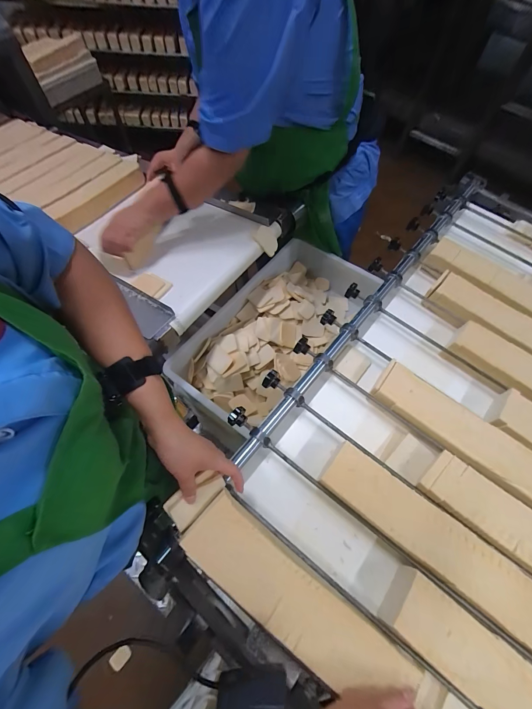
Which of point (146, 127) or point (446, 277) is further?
point (146, 127)

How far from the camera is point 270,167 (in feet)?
2.567

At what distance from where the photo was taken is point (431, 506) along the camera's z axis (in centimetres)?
42.1

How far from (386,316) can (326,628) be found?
52.5cm

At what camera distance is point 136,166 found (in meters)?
0.923

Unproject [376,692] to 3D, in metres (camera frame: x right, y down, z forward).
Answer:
(0.125, 0.381, 0.318)

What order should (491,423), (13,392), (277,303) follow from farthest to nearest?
1. (277,303)
2. (491,423)
3. (13,392)

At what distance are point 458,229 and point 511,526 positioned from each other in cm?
68.0

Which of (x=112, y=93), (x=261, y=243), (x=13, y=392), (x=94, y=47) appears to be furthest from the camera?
(x=112, y=93)

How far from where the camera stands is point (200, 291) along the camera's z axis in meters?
0.750

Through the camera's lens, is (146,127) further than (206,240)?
Yes

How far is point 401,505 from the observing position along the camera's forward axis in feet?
1.378

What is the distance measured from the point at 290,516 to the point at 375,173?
895 mm

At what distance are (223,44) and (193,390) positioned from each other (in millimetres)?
747

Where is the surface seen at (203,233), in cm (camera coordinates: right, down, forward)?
(-16.8, -32.7, 79.3)

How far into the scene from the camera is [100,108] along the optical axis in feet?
6.815

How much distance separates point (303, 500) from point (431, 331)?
1.435 ft

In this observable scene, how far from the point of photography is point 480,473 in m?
0.445

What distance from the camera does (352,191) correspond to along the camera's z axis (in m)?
0.797

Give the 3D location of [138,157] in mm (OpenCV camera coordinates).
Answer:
(-417, -646, 963)

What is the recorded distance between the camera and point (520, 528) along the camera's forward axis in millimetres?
410

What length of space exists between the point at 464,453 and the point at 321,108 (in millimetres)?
777

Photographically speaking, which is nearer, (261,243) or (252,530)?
(252,530)
